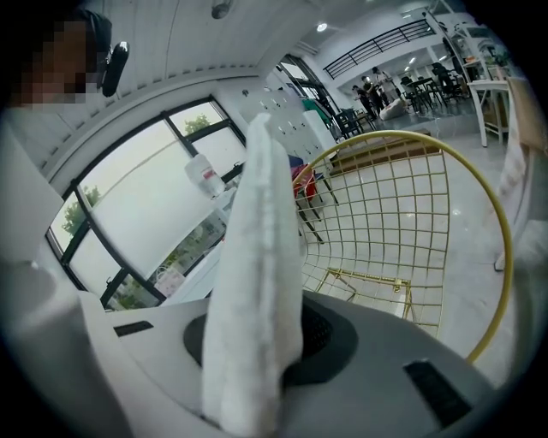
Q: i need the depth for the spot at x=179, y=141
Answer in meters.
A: 1.470 meters
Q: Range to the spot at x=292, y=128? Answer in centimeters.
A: 171.1 centimeters
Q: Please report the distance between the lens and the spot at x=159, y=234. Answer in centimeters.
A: 139.2 centimeters
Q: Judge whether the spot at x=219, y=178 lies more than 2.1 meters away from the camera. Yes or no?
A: No
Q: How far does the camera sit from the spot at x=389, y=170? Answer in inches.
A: 50.3 inches
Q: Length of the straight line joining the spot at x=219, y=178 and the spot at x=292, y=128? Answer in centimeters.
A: 134.9 centimeters
